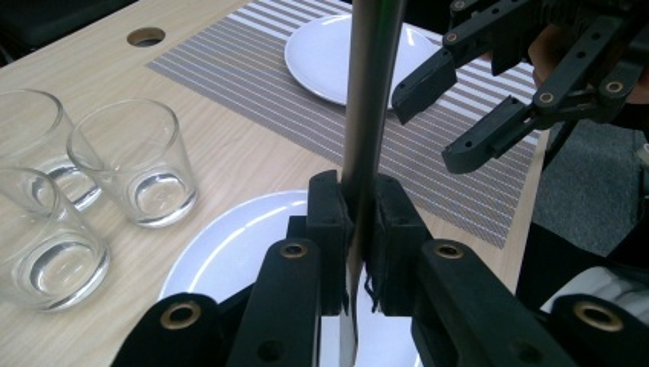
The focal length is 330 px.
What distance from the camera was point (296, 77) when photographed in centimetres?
38.7

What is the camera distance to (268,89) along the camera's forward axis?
40.0 centimetres

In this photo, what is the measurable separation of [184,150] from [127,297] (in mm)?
120

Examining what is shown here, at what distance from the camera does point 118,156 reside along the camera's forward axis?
28.0 cm

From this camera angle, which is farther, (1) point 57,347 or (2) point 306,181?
(2) point 306,181

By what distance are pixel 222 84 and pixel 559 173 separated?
130.3 cm

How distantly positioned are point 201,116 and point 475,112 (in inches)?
12.66

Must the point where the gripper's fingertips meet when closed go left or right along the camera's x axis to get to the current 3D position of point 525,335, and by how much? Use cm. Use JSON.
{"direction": "right", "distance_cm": 2.0}

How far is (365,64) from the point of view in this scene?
66 mm

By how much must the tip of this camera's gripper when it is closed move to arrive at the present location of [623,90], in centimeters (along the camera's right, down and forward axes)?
(10.7, -4.3, 1.6)

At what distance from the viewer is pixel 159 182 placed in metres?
0.24

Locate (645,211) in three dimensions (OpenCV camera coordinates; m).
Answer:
(1.134, 0.103, 1.157)

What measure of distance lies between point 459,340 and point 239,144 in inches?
12.56

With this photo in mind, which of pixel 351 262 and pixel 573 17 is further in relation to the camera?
pixel 573 17

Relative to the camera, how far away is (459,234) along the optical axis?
0.30m

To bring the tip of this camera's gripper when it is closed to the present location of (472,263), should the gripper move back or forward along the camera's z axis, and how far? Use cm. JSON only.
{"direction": "back", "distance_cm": 4.5}

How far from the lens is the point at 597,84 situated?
0.487 feet

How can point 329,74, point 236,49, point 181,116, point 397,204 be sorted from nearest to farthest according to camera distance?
point 397,204 < point 181,116 < point 329,74 < point 236,49

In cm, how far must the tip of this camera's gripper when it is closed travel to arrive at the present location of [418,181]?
23.7

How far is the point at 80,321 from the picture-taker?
0.24 metres

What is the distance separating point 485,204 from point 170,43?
1.435 ft

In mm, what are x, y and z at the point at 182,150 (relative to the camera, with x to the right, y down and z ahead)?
(-107, -25, 255)

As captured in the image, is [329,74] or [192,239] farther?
[329,74]

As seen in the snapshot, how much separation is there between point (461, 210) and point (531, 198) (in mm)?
79

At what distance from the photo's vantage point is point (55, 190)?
0.20m

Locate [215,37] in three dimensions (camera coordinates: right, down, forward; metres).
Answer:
(-0.149, -0.202, 0.458)

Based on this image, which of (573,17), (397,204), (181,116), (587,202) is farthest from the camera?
(587,202)
